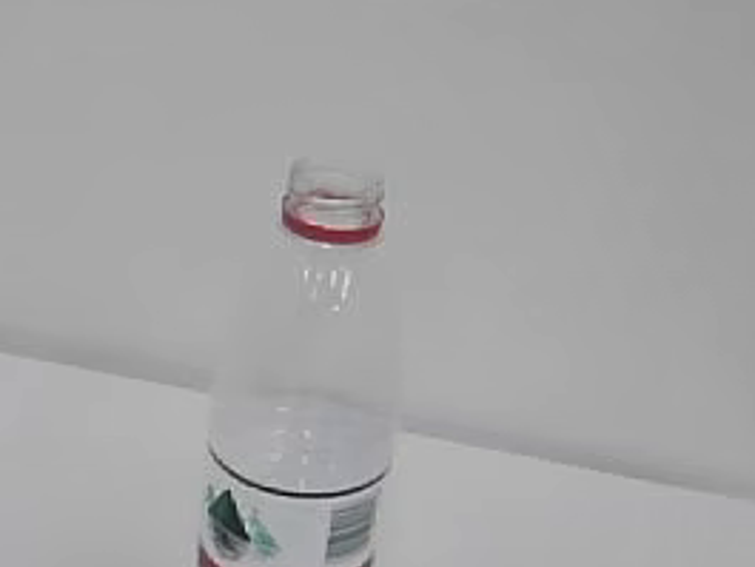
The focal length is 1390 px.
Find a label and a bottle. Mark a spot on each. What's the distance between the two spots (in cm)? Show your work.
Label: pixel (283, 554), depth ≈ 45.8 cm
Bottle: pixel (309, 380), depth ≈ 43.6 cm
Offset across the image ≈ 5.8 cm
Depth offset = 45.8 − 43.6 = 2.2 cm
Straight-line distance = √(offset across the image² + depth offset²) = √(5.8² + 2.2²) = 6.2 cm
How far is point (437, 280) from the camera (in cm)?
68.7
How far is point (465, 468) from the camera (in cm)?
69.8
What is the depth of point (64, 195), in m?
0.70
